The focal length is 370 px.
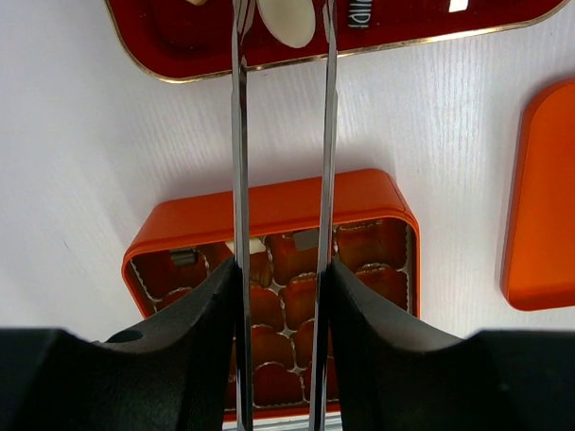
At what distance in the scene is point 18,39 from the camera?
214 mm

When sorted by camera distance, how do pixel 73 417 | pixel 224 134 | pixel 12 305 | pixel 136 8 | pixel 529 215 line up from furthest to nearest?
pixel 12 305
pixel 529 215
pixel 224 134
pixel 136 8
pixel 73 417

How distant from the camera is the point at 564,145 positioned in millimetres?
240

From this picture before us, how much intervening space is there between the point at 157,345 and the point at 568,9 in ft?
0.861

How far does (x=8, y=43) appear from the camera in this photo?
0.215 metres

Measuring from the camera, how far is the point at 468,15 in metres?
0.199

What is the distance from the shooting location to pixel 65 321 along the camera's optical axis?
333mm

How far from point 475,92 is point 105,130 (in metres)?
0.235

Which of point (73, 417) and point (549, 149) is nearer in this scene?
point (73, 417)

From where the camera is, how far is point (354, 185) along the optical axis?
0.234 meters

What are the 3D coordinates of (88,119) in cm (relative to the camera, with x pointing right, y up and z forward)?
(-12.8, 6.1, 23.8)

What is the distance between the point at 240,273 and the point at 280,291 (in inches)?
5.12

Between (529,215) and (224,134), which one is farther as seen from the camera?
(529,215)

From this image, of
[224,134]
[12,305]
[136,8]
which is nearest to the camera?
[136,8]

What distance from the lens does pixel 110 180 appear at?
10.22 inches

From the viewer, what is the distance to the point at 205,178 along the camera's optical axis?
25.8cm

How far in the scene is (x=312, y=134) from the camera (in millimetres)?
241

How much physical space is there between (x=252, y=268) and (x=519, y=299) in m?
0.228

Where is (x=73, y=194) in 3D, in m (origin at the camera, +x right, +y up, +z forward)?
(-0.154, 0.015, 0.266)

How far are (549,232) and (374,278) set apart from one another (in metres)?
0.136

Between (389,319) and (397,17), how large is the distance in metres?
0.182

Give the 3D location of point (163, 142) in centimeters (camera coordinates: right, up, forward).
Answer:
(-8.2, 4.8, 24.5)

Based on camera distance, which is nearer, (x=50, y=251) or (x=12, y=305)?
(x=50, y=251)
